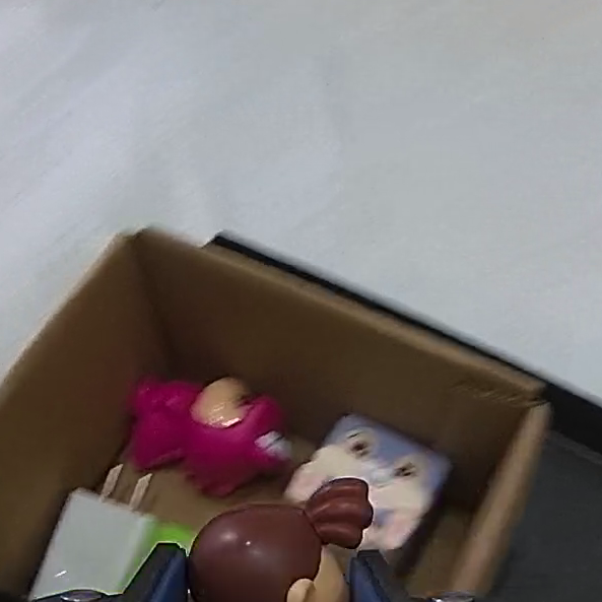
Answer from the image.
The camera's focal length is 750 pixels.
Is the 6.6 cm finger gap wide enough to fit the pink toy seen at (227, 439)? Yes.
Getting the brown cardboard box seen at (159, 306) to the doll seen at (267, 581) means moving it which way on screen, right or left? Right.
Considering only the image's vertical axis, to reach the pink toy, which way does the doll need to move? Up.
Camera directions only: what left/right, up/down and forward/back move takes the brown cardboard box seen at (159, 306) to the pink toy seen at (227, 439)? 2.7 cm right, 5.2 cm down and 0.7 cm back.
